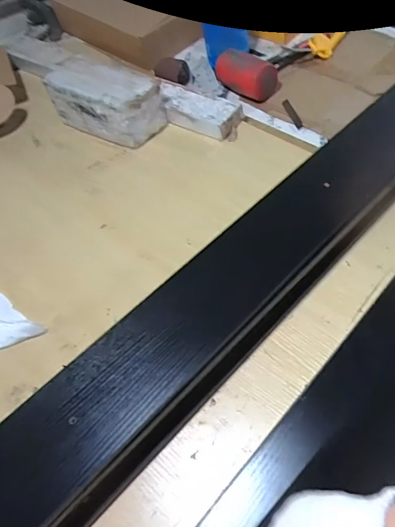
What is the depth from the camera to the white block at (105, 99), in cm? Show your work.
Edge pixels: (43, 80), (167, 123)
Actual size across the line of sight ≈ 26.3 cm
Size in pixels = √((167 − 43)² + (123 − 80)²) = 131 px
Focal length ≈ 400 px
Distance from the camera = focal length × actual size / size in pixels = 400 × 26.3 / 131 = 80.3 cm
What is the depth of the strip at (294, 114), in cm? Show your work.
Edge pixels: (283, 100), (301, 128)
Actual size across the line of sight ≈ 7.0 cm
Size in pixels = √((301 − 283)² + (128 − 100)²) = 33 px
Distance from the camera = focal length × actual size / size in pixels = 400 × 7.0 / 33 = 84.8 cm
